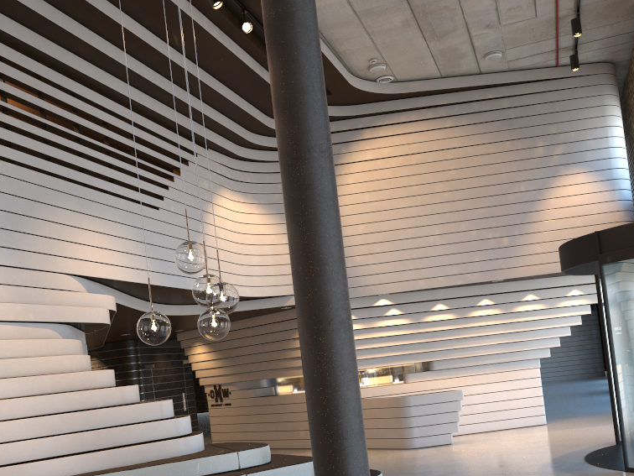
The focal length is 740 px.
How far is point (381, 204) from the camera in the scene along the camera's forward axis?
13.0 m

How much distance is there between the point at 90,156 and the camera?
8.81 metres

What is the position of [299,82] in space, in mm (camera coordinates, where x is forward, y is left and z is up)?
(5117, 117, 1020)

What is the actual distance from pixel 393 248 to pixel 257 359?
13.0ft

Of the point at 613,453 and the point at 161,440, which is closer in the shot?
the point at 161,440

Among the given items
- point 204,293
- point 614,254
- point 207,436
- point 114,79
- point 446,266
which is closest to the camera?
point 204,293

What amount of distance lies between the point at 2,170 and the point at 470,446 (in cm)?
832

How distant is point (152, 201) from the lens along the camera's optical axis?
32.6ft

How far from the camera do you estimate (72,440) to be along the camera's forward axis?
6.19m

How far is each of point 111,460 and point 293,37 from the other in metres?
3.80

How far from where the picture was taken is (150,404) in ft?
22.4

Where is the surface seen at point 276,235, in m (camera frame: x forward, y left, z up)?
(13.03, 0.71, 0.04)

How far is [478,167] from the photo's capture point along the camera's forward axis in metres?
13.0

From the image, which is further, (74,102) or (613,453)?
(613,453)

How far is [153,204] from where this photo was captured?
392 inches

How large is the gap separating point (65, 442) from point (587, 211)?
9.62 m

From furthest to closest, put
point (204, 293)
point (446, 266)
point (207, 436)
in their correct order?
point (207, 436), point (446, 266), point (204, 293)

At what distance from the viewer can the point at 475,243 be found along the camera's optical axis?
41.9 ft

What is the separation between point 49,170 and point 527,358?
9529 millimetres

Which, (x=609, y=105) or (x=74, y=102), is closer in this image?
(x=74, y=102)

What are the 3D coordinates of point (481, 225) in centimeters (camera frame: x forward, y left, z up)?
(1283, -281, 20)

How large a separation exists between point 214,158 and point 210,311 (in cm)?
860

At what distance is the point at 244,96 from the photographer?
11562mm
